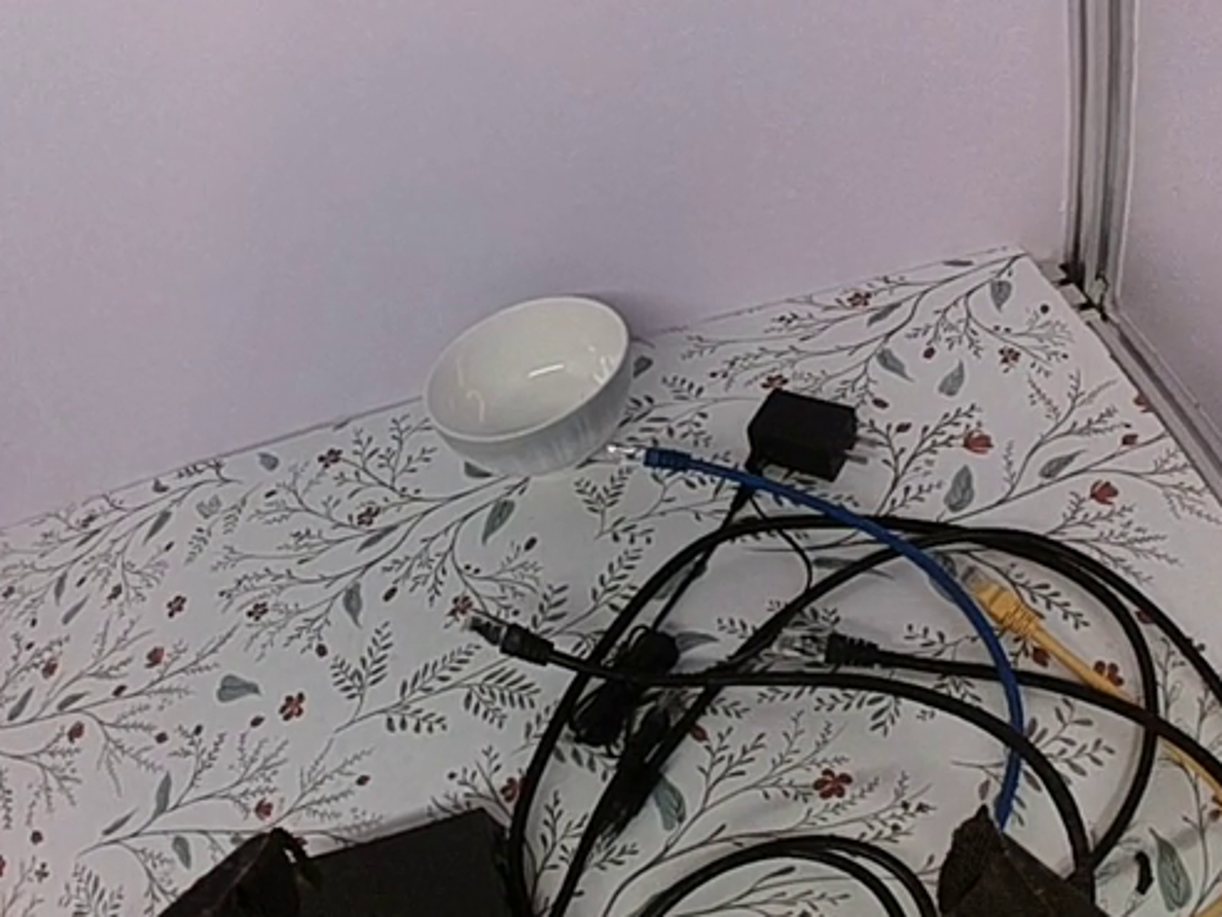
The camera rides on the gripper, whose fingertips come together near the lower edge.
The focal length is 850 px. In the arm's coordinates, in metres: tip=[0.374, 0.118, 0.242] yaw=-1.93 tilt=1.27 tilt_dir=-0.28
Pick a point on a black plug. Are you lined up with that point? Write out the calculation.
Black plug: pixel (798, 433)
Spot straight below the gripper: below the image
Gap right in the image ≈ 0.046 m
Gap up in the image ≈ 0.284 m
Image right, in the arm's axes = (cos(yaw), sin(yaw)) = (cos(-1.93), sin(-1.93)) = (-0.352, -0.936)
Image up, in the arm's axes = (-sin(yaw), cos(yaw)) = (0.936, -0.352)
Move = gap right * image right + gap up * image up = 0.046 * (-0.352, -0.936) + 0.284 * (0.936, -0.352) = (0.250, -0.143) m
Target = tip + move = (0.374, 0.118) + (0.250, -0.143) = (0.624, -0.025) m
Distance to move = sqrt(0.250^2 + (-0.143)^2) = 0.288 m
Lined up (within 0.02 m)? 0.288 >= 0.02, so no
